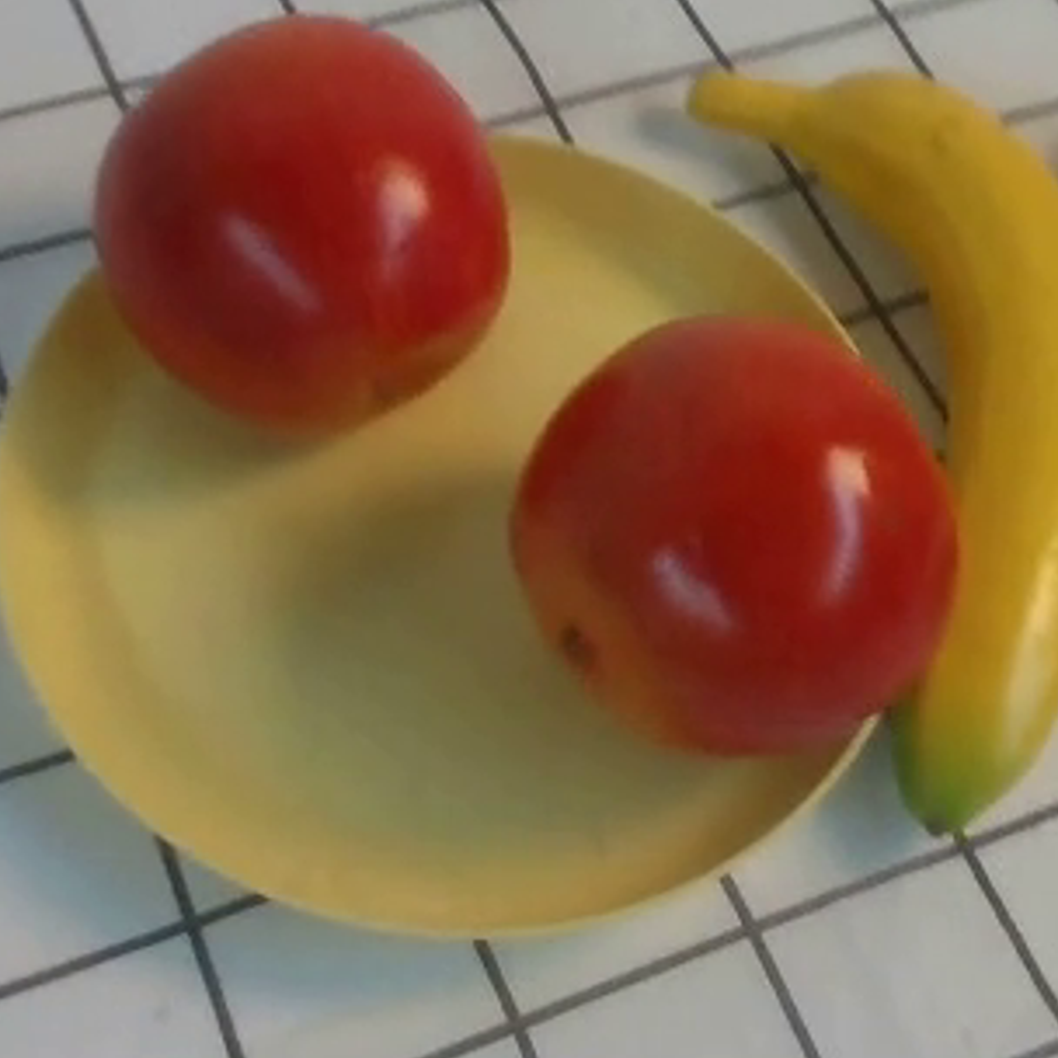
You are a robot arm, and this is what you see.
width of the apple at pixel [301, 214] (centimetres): 8.0
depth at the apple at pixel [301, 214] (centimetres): 39.0
